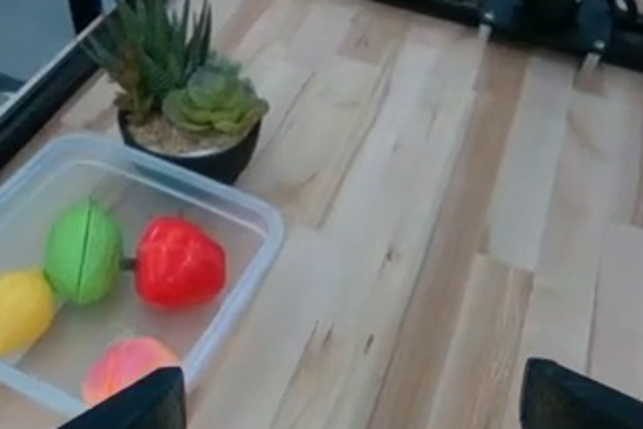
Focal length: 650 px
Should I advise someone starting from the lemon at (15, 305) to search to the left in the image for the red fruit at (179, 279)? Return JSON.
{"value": "no"}
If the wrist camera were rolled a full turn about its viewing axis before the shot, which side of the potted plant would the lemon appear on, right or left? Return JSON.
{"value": "left"}
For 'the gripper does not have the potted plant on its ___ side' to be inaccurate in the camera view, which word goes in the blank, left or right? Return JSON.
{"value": "left"}
